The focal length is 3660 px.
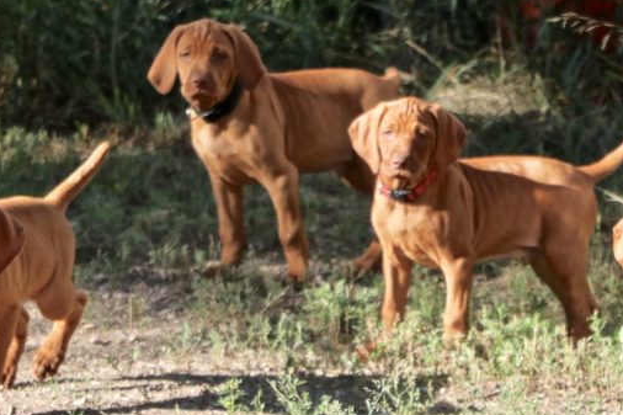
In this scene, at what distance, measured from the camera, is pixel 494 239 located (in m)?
13.3

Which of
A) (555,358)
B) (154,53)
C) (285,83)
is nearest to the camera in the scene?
(555,358)

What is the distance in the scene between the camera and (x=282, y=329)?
44.9 feet

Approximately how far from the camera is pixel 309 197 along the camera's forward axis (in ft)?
56.1

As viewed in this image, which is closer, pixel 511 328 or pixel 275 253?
pixel 511 328

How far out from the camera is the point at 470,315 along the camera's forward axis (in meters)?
14.0

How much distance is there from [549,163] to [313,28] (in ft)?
18.3

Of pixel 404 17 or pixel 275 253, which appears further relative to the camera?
pixel 404 17

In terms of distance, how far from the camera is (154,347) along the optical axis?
45.0 feet

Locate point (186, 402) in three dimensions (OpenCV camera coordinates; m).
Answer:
(-0.42, 0.66, 12.40)

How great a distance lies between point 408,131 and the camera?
41.1 feet

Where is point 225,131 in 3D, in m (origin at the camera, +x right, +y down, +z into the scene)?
(-0.34, -0.31, 14.76)

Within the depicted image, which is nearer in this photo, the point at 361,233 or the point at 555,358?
the point at 555,358

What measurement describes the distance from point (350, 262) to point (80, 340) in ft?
6.17

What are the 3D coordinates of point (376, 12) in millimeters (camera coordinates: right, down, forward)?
(362, -1088, 20497)

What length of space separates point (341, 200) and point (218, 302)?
111 inches

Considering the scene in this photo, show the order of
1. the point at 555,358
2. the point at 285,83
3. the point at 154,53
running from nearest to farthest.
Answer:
the point at 555,358 → the point at 285,83 → the point at 154,53

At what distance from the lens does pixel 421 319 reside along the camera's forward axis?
13685mm

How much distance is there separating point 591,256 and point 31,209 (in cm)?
347

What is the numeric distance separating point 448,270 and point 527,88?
17.5ft

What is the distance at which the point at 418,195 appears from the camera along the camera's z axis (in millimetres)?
12879

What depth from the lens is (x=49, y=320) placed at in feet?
45.2

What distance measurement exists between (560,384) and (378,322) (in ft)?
4.81
